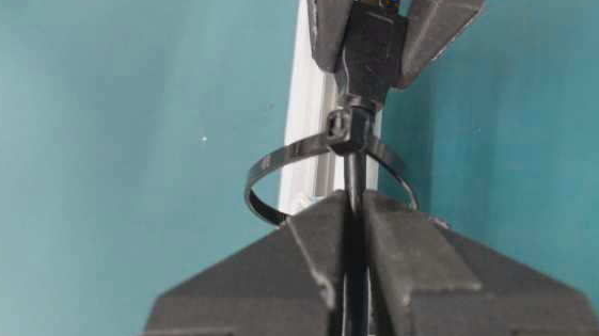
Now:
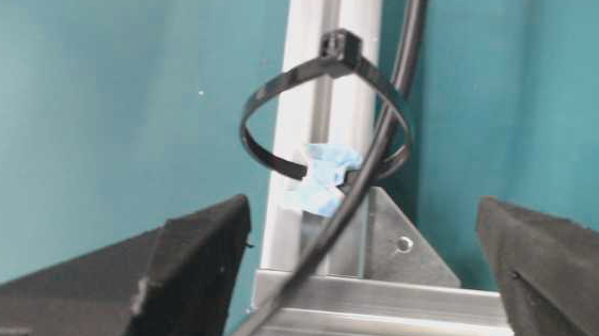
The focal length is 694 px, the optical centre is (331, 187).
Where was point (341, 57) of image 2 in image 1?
[347, 137]
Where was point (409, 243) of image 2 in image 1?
hidden
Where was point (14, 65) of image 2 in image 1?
[16, 113]
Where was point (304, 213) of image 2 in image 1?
hidden
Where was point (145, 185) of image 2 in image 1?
[148, 235]
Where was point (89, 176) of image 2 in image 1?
[91, 227]
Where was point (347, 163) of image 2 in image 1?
hidden
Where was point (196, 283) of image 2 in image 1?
on the gripper
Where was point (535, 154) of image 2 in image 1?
[543, 200]
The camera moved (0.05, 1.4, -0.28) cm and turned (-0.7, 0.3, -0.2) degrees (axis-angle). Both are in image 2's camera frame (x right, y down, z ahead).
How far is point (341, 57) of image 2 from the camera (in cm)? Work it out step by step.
Same point in image 1: (347, 137)
Lens distortion: small
Without the rotation = (347, 137) rotated by (0.7, -0.3, 0.2) degrees = (344, 129)
Parallax in y = 129 − 57 = 72 px
Pixels from centre = 129 − 187 = -58 px
Depth = (focal length × move down − pixels from centre × move ahead) / parallax = (694 × 1.4 − (-58) × (-0.28)) / 72 = (971.6 − 16.24) / 72 = 955.36 / 72 = 13.3 cm
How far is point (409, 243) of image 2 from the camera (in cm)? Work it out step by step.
Same point in image 1: hidden, so can't triangulate
Estimated depth ≈ 20.9 cm
